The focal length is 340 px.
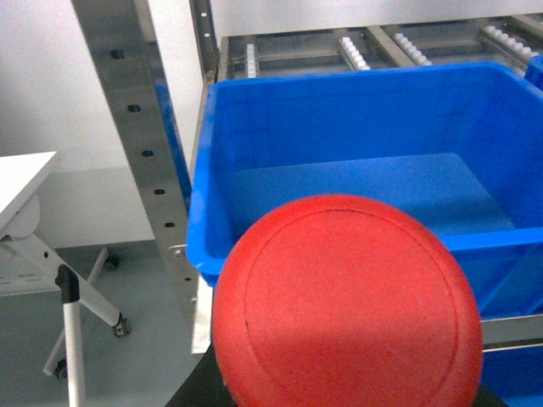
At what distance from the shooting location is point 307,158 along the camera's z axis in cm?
57.4

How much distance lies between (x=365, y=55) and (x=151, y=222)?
0.874 m

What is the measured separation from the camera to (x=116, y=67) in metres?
0.306

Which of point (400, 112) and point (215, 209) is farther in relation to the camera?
point (400, 112)

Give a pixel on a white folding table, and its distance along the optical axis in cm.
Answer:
(22, 182), 75.0 cm

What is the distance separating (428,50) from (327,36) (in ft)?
1.057

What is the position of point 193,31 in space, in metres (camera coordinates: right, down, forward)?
(-0.258, -0.537, 1.001)

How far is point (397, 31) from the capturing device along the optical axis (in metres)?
1.034

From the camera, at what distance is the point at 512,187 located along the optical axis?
48.3 cm

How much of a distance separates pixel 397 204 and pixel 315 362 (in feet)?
1.599

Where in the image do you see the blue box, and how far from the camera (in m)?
(202, 220), 0.300 m

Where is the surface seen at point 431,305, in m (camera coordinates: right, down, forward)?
(0.029, 0.018, 0.067)

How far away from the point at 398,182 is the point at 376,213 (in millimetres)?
504

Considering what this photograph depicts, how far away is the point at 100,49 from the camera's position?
29.6 cm

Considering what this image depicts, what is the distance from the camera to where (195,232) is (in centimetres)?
29.1

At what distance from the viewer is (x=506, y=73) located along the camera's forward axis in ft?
1.537

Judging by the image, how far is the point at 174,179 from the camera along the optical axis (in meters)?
0.383

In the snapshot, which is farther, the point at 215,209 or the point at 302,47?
the point at 302,47

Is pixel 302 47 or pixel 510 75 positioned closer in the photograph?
pixel 510 75
